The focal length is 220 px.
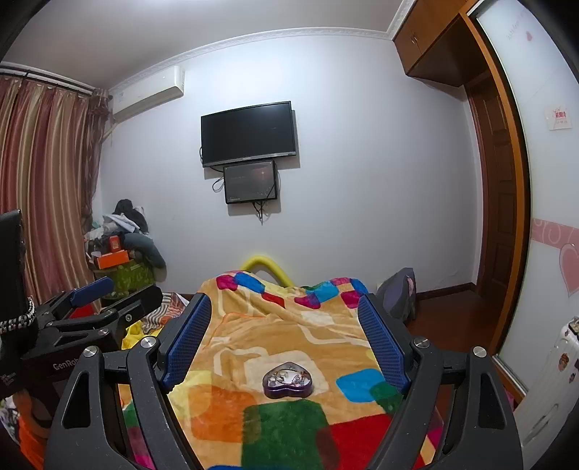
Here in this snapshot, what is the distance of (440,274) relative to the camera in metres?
1.66

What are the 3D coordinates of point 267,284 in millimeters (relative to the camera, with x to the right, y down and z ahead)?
(-69, 222, 1078)

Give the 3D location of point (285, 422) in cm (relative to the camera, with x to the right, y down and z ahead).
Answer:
(0.6, 32.6, 30.0)

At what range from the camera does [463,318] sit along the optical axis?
4.210 feet

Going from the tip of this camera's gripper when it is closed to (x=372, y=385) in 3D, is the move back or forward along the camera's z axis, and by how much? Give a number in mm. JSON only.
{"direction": "forward", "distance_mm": 233}

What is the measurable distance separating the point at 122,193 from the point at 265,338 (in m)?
2.08

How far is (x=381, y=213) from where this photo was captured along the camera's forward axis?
161.7 centimetres

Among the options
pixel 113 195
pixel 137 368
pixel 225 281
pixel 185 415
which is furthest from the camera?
pixel 113 195

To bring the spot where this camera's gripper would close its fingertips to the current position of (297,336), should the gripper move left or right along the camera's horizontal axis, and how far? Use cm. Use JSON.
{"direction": "right", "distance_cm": 4.0}

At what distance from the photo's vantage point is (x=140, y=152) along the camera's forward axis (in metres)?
1.69

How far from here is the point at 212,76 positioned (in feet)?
4.98

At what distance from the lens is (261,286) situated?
1009 millimetres

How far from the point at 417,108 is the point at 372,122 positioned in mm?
492

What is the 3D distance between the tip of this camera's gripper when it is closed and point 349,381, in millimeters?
399

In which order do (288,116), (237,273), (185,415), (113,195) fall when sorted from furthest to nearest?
(113,195) > (288,116) > (237,273) > (185,415)

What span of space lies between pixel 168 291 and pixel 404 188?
2283 mm

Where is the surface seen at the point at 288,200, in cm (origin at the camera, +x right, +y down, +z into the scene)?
(4.6, -28.8, 166.6)

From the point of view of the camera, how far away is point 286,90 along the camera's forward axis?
1.50 metres

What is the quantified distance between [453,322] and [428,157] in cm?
136.3

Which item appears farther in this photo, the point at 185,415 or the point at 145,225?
the point at 145,225

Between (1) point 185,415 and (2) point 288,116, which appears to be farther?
(2) point 288,116

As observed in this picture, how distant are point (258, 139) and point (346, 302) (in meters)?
1.27

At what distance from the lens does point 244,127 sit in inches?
59.84

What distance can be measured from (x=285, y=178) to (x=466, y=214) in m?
1.69

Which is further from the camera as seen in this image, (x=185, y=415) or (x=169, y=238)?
(x=169, y=238)

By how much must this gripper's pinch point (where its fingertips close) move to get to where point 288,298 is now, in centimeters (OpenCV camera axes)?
(2.7, 23.4, 87.8)

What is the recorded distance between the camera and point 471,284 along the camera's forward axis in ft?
5.33
